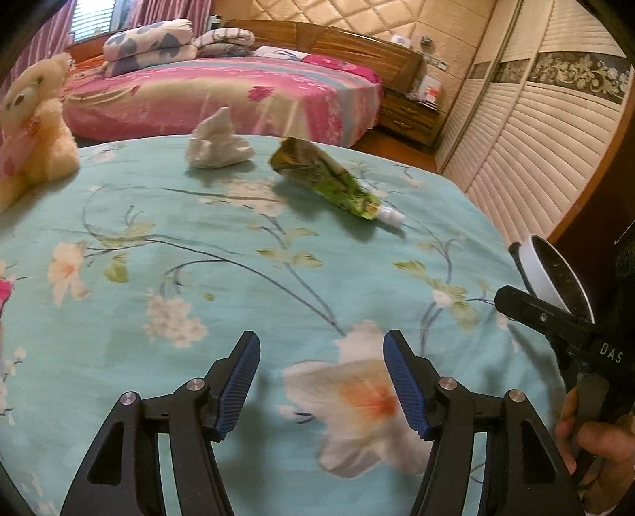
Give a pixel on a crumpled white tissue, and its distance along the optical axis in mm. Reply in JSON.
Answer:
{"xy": [218, 142], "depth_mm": 236}

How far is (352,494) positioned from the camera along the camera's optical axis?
0.09 metres

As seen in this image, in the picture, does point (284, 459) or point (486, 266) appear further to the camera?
point (486, 266)

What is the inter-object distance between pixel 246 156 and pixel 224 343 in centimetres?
20.9

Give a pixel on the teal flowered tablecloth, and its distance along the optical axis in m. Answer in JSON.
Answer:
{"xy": [237, 278], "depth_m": 0.173}

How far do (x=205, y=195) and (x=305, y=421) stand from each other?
20.9 centimetres

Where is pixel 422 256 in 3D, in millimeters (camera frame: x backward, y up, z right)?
(-239, 2, 104)

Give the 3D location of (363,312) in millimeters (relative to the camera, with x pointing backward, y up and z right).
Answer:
(-177, -38, 33)

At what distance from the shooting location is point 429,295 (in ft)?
0.67

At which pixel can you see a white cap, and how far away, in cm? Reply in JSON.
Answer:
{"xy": [391, 216], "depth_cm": 24.8}

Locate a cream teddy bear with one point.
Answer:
(30, 128)

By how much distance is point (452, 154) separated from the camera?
4.998ft

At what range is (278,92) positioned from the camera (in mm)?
565

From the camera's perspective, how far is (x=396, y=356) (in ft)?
0.33

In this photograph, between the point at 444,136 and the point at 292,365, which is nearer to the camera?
the point at 292,365

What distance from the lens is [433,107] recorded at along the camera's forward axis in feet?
5.71

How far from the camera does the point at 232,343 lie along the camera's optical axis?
140mm

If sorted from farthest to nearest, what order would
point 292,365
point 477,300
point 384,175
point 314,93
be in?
1. point 314,93
2. point 384,175
3. point 477,300
4. point 292,365

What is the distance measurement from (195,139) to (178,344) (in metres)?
0.20

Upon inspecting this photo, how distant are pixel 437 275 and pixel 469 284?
0.04m

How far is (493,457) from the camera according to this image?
0.05m
